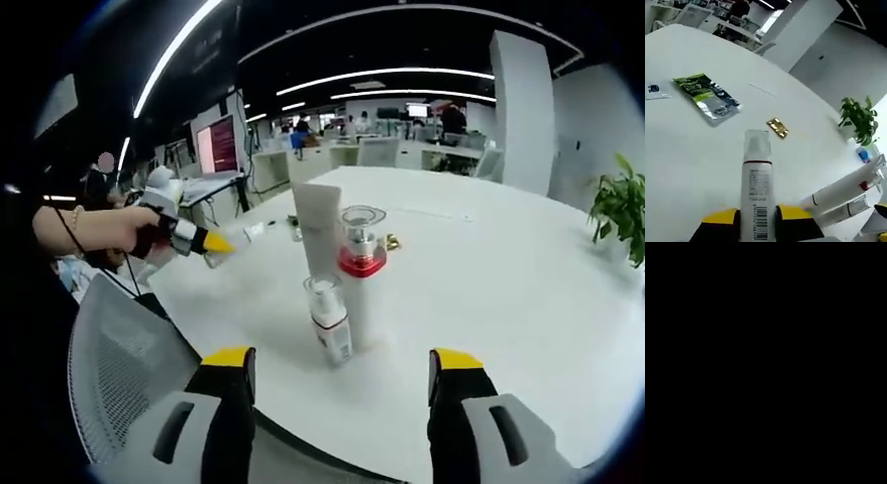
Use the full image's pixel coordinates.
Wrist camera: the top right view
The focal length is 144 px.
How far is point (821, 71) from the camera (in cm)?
276.5
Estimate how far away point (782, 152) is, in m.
0.344
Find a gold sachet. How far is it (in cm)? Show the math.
Position in the image: (777, 127)
Opposite edges: (770, 120), (786, 135)
Span in the image = sqrt((786 - 770)^2 + (135 - 120)^2) = 22 px
Actual span: about 6.3 cm
Distance from the camera = focal length * actual span / span in the image = 144 * 6.3 / 22 = 41.2 cm
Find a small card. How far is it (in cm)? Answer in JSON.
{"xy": [656, 89], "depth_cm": 23.8}
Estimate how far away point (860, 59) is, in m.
1.921
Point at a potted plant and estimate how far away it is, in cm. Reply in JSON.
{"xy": [859, 119], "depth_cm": 77.0}
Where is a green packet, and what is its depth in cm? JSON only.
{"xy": [705, 98], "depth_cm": 29.7}
